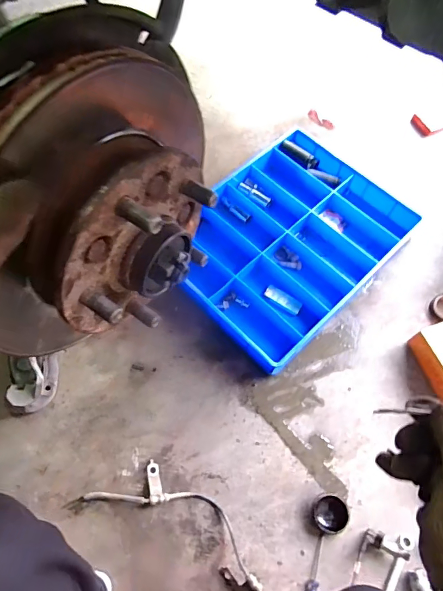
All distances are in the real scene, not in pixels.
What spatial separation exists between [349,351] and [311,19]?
1048 mm

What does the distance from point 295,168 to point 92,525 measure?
2.504 ft

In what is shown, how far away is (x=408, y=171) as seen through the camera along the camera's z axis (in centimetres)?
94.0

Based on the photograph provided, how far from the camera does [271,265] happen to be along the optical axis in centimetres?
81.0

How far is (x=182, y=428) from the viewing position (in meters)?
0.708

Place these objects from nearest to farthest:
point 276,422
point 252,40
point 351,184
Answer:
1. point 276,422
2. point 351,184
3. point 252,40

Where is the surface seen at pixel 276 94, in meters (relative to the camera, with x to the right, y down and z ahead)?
(0.140, -0.510, 1.054)

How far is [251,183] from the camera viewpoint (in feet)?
2.926

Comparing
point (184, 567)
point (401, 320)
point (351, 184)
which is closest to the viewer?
point (184, 567)

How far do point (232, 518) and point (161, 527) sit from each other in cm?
11.1

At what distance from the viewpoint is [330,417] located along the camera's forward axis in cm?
71.5

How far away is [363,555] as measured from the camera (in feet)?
2.041

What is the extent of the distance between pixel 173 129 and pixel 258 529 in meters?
0.595

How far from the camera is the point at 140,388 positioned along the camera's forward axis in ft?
2.391

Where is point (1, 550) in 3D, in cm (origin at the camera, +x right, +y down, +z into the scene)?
(-17.0, 19.7, 32.1)

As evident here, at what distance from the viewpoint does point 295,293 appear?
2.570ft

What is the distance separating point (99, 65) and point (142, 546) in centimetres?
65.2

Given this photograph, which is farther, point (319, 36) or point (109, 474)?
point (319, 36)

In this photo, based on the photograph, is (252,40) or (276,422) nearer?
(276,422)

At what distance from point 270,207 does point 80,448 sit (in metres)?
0.583

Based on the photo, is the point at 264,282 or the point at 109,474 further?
the point at 264,282

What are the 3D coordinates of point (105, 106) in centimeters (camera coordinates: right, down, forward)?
(-8.6, -14.1, 31.0)

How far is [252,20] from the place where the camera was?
48.43 inches
